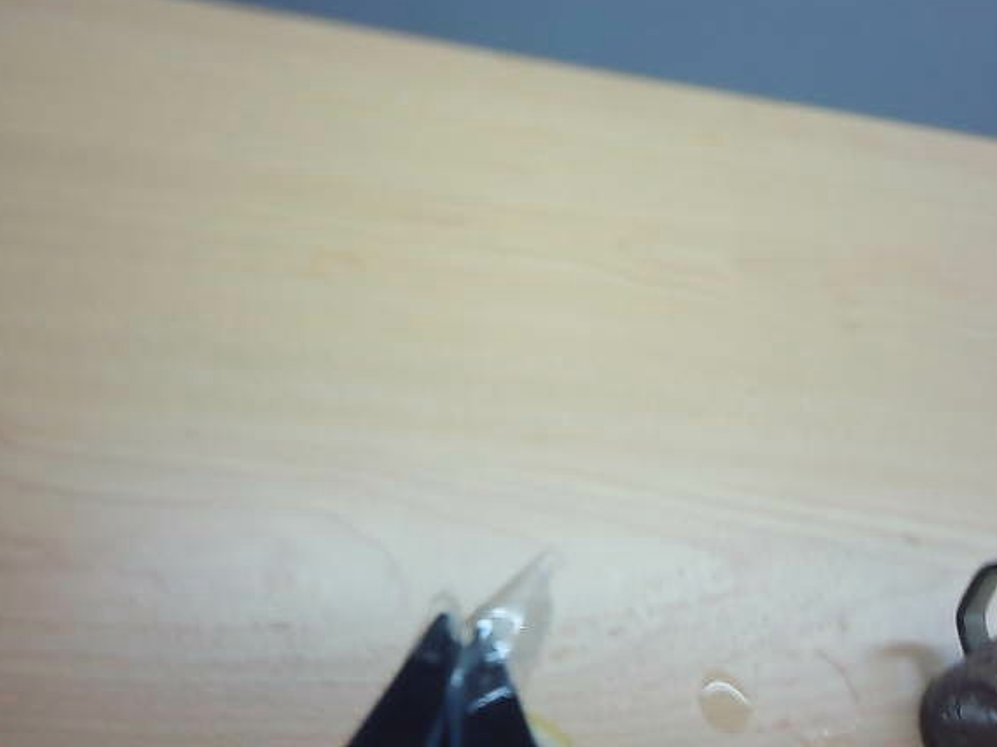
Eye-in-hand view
Q1. Is the gripper currently to the right of the droplet at <725, 704>, so that it must move left?
A1. No.

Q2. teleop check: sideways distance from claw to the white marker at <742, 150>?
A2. White marker not visible.

